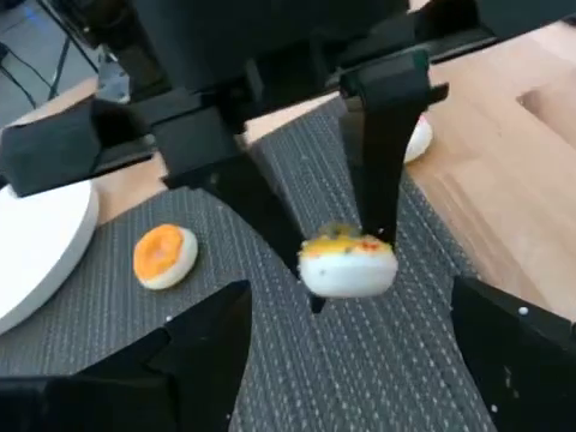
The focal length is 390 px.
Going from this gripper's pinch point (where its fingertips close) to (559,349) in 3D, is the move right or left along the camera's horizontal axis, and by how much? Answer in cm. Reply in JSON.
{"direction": "right", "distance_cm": 2.9}

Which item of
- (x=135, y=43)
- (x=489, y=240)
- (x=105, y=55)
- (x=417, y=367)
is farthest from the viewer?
(x=105, y=55)

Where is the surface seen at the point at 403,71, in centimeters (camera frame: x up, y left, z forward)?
(4.5, -3.6, 11.8)

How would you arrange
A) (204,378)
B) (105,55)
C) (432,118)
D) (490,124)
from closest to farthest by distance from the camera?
(204,378) → (490,124) → (432,118) → (105,55)

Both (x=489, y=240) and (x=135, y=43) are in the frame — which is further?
(x=135, y=43)

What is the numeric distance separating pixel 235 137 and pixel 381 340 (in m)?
0.137

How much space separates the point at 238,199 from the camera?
13.3cm

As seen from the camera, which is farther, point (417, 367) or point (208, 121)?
point (417, 367)

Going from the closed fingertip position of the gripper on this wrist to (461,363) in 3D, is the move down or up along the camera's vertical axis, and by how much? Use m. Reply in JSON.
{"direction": "down", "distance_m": 0.051}

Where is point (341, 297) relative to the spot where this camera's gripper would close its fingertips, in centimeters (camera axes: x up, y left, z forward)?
(-0.7, -0.1, 2.0)

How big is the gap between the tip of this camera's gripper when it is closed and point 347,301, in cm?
12.1

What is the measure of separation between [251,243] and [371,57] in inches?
7.10

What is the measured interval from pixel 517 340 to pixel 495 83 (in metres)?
0.258

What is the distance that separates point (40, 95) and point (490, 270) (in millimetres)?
3668

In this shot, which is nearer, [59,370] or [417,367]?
[417,367]

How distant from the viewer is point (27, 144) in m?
0.116

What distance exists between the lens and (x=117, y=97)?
0.456 meters

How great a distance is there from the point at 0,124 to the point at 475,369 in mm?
3806

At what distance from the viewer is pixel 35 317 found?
0.329 m

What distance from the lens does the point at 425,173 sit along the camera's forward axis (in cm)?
25.4

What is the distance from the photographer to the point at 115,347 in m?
0.277

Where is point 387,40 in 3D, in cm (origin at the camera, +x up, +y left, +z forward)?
(5.6, -3.1, 12.1)

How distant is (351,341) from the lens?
0.690 ft

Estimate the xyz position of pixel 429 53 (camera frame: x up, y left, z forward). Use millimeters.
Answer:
(52, -45, 122)

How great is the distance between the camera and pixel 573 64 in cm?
25.6

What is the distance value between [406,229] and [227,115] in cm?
14.9

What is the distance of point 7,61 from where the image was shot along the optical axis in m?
3.983
